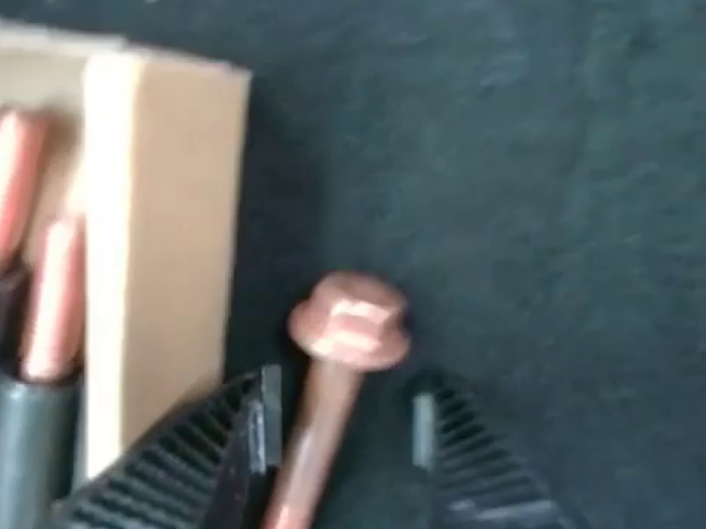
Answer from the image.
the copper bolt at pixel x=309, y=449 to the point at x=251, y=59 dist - 7.5 centimetres.
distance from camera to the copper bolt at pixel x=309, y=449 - 12.8 centimetres.
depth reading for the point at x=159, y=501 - 8.7 centimetres.
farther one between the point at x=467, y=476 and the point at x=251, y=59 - The point at x=251, y=59.
